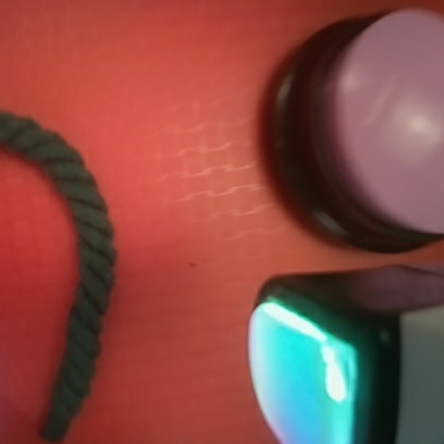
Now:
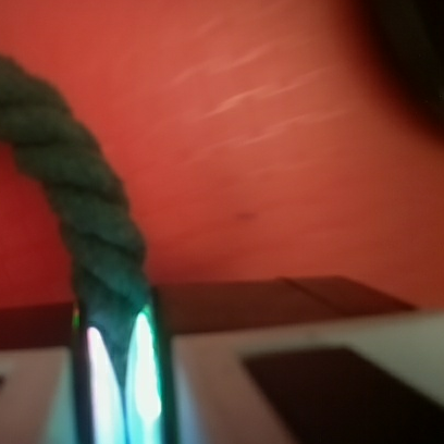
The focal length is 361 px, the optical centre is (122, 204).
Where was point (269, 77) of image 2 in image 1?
[216, 189]
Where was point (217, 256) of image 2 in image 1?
[173, 285]
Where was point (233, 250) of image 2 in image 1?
[183, 284]
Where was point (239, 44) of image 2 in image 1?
[202, 168]
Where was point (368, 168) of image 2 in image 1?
[268, 248]
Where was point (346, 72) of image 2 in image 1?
[261, 192]
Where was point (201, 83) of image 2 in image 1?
[178, 186]
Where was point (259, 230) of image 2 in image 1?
[200, 274]
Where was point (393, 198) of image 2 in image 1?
[282, 268]
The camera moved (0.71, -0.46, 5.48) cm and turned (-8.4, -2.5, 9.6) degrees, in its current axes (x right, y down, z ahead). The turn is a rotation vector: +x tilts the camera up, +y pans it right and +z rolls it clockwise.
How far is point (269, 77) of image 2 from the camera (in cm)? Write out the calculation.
Match in image 1: (216, 189)
Lens distortion: small
Corrected for the turn = (216, 189) rotated by (8.4, 2.5, -9.6) degrees = (227, 118)
Shift in x = 227 − 269 = -42 px
Pixels from centre = 227 − 122 = 105 px
Depth = (focal length × move right − pixels from centre × move ahead) / shift = (361 × 0.71 − 105 × 5.48) / (-42) = (256.31 − 575.4) / (-42) = -319.09 / (-42) = 7.6 cm
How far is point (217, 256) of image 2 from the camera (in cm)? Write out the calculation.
Match in image 1: (173, 285)
Lens distortion: small
Corrected for the turn = (173, 285) rotated by (8.4, 2.5, -9.6) degrees = (196, 221)
Shift in y = 221 − 256 = -35 px
Pixels from centre = 221 − 204 = 17 px
Depth = (focal length × move down − pixels from centre × move ahead) / shift = (361 × (-0.46) − 17 × 5.48) / (-35) = (-166.06 − 93.16) / (-35) = -259.22 / (-35) = 7.4 cm
